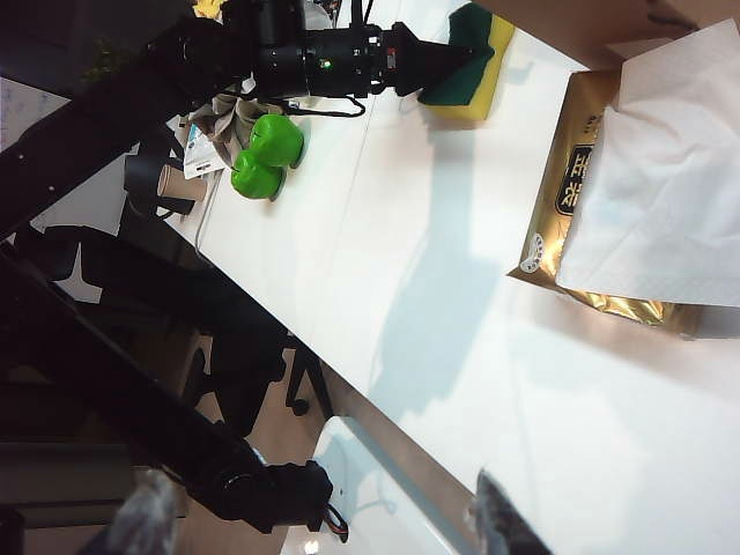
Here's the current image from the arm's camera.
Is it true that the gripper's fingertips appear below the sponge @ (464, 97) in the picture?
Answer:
Yes.
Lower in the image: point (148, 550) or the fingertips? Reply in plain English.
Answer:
Point (148, 550) is lower in the image.
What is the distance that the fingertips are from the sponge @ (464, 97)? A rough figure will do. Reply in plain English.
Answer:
Distance from the claw tips to the sponge @ (464, 97) is estimated at 17 inches.
